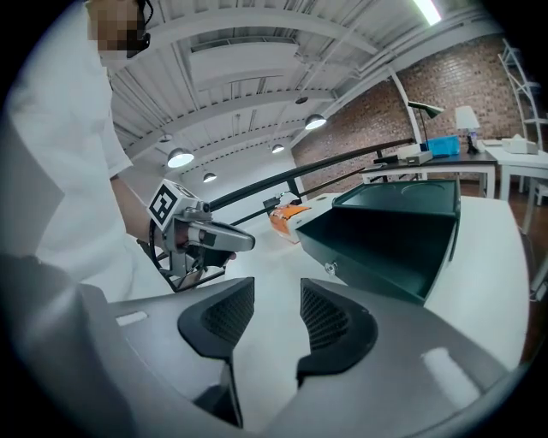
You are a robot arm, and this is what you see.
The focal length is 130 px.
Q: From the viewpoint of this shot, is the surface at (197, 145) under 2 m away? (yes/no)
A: no
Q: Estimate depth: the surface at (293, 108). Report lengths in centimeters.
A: 334.0 cm
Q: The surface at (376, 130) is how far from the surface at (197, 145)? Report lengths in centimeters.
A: 518.0 cm
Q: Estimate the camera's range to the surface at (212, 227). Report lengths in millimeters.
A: 162 mm
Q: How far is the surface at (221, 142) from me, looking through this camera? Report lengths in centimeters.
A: 406.9 cm
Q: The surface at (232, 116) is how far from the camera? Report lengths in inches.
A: 114.8 in
